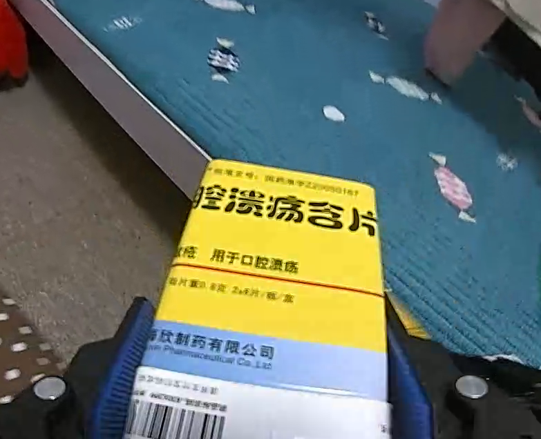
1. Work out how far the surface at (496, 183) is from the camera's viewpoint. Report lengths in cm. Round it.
75 cm
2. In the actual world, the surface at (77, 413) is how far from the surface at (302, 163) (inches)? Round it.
24 in
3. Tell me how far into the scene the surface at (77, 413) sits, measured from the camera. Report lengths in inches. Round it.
3 in
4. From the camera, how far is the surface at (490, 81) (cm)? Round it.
106 cm
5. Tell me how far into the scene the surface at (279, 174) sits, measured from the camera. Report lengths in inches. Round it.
5 in
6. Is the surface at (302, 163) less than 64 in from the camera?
yes
